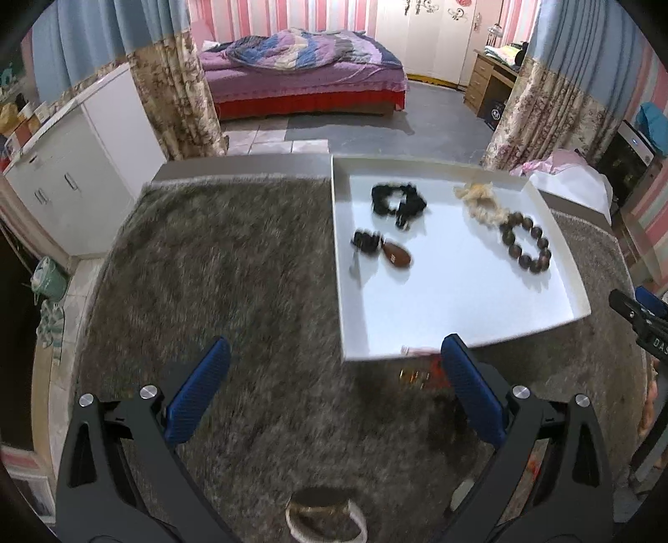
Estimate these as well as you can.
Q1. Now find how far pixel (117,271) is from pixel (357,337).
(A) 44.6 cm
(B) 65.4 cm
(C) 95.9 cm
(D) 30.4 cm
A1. (D)

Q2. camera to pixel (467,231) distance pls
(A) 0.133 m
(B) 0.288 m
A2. (B)

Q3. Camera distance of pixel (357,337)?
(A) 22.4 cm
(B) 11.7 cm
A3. (A)

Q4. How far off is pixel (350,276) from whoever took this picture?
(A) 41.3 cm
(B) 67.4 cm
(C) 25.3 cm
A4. (C)

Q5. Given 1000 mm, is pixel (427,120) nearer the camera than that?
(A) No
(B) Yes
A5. (A)

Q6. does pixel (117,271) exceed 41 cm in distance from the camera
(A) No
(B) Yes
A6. (A)

